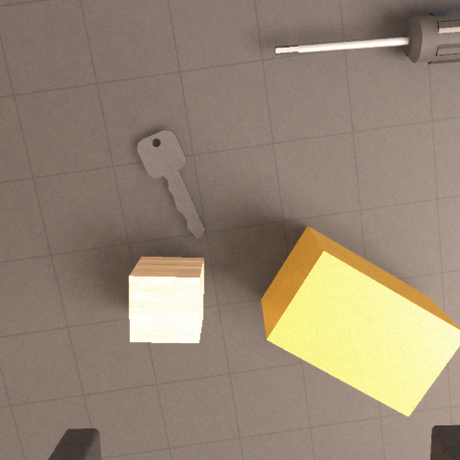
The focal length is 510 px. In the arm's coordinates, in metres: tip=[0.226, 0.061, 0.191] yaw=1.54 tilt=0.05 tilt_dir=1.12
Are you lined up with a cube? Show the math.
Cube: pixel (167, 299)
Going straight down, the gripper lands at: (251, 302)
Offset right in the image ~ -0.037 m
Offset up in the image ~ 0.014 m
Image right, in the arm's axes = (cos(yaw), sin(yaw)) = (cos(1.54), sin(1.54)) = (0.031, 1.000)
Image up, in the arm's axes = (-sin(yaw), cos(yaw)) = (-1.000, 0.031)
Move = offset right * image right + offset up * image up = -0.037 * (0.031, 1.000) + 0.014 * (-1.000, 0.031) = (-0.015, -0.037) m
Goal = tip + move = (0.226, 0.061) + (-0.015, -0.037) = (0.211, 0.024) m
Length of the move = sqrt((-0.015)**2 + (-0.037)**2) = 0.040 m
Lined up (within 0.02 m)? 0.040 >= 0.02, so no
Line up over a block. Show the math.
Block: pixel (358, 322)
Going straight down, the gripper lands at: (251, 302)
Offset right in the image ~ 0.043 m
Offset up in the image ~ 0.007 m, ignoring height (the point only appears below the landing spot because of the viewpoint)
Image right, in the arm's axes = (cos(yaw), sin(yaw)) = (cos(1.54), sin(1.54)) = (0.031, 1.000)
Image up, in the arm's axes = (-sin(yaw), cos(yaw)) = (-1.000, 0.031)
Move = offset right * image right + offset up * image up = 0.043 * (0.031, 1.000) + 0.007 * (-1.000, 0.031) = (-0.006, 0.043) m
Goal = tip + move = (0.226, 0.061) + (-0.006, 0.043) = (0.220, 0.104) m
Length of the move = sqrt((-0.006)**2 + 0.043**2) = 0.043 m
Lined up before moving (within 0.02 m)? 0.043 >= 0.02, so no
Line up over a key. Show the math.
Key: pixel (170, 168)
Going straight down, the gripper lands at: (251, 302)
Offset right in the image ~ -0.037 m
Offset up in the image ~ 0.069 m
Image right, in the arm's axes = (cos(yaw), sin(yaw)) = (cos(1.54), sin(1.54)) = (0.031, 1.000)
Image up, in the arm's axes = (-sin(yaw), cos(yaw)) = (-1.000, 0.031)
Move = offset right * image right + offset up * image up = -0.037 * (0.031, 1.000) + 0.069 * (-1.000, 0.031) = (-0.070, -0.035) m
Goal = tip + move = (0.226, 0.061) + (-0.070, -0.035) = (0.156, 0.026) m
Length of the move = sqrt((-0.070)**2 + (-0.035)**2) = 0.078 m
Lined up before moving (within 0.02 m)? 0.078 >= 0.02, so no
